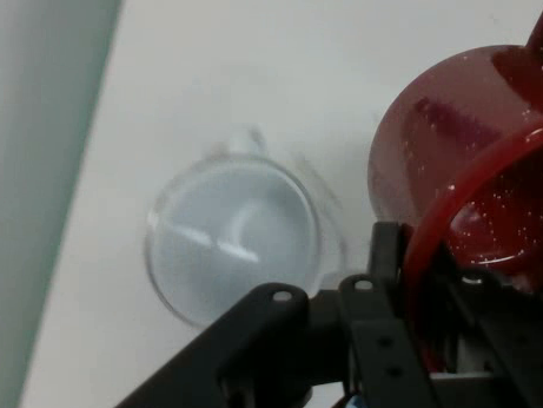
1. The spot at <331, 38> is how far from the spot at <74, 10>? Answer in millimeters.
341 millimeters
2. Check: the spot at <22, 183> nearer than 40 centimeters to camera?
no
